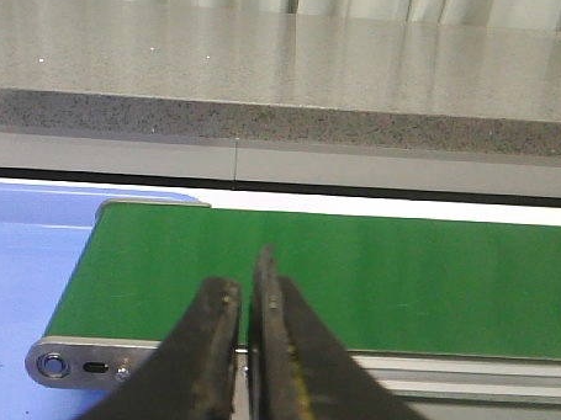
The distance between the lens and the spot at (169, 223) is 411mm.
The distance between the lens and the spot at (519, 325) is 342mm.
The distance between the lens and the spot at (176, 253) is 379mm.
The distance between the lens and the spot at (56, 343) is 290mm.
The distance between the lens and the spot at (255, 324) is 109mm.
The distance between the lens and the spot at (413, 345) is 318mm.
